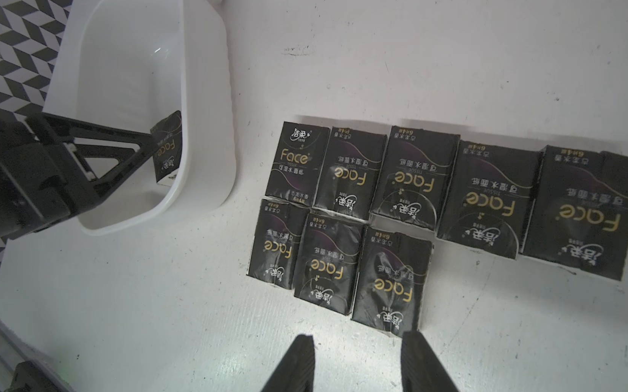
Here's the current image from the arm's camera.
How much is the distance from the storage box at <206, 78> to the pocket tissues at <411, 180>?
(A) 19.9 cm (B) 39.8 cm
A
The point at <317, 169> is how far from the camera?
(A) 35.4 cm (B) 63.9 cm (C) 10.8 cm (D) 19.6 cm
D
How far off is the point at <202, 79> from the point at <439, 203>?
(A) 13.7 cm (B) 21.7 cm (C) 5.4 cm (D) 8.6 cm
B
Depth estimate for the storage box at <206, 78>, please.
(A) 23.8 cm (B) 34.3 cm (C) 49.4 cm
A
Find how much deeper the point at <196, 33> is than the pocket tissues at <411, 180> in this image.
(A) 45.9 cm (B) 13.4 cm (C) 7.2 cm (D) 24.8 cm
C
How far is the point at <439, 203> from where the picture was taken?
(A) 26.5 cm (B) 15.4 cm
B
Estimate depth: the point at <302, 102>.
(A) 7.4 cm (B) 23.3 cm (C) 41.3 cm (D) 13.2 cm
B
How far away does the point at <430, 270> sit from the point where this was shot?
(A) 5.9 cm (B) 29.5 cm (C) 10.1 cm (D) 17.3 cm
D
